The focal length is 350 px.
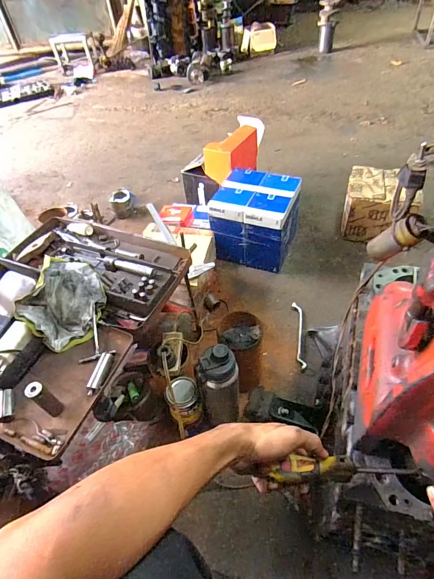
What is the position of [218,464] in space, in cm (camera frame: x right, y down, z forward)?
(0.2, 19.1, 38.1)

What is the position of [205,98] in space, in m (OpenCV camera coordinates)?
(-0.075, -1.229, 2.250)

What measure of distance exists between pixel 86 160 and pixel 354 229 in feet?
4.498

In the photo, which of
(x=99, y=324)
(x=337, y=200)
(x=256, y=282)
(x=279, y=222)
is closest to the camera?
(x=99, y=324)

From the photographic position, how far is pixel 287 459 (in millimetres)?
434

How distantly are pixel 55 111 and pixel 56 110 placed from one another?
20mm

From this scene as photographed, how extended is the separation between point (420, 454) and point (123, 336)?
43.4 cm

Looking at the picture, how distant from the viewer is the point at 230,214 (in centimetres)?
106.4

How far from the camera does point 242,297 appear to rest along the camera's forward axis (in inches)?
43.17

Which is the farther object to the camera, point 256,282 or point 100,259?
point 256,282

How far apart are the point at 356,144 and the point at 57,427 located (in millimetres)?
1770

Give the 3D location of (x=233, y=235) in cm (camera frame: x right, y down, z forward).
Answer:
(5.2, -17.1, 111.2)

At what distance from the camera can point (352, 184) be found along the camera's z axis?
1.176 m

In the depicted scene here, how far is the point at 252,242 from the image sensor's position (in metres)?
1.104

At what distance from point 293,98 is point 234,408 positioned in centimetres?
207.7

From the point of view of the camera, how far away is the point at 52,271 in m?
0.616

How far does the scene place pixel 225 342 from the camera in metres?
0.775

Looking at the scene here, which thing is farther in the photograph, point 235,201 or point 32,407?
point 235,201

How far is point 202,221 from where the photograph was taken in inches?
46.50

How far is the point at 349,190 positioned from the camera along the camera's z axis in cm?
116.8

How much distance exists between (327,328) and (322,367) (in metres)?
0.104

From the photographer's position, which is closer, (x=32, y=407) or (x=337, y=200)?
(x=32, y=407)

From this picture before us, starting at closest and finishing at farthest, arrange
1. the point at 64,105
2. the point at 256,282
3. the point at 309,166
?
the point at 256,282
the point at 309,166
the point at 64,105
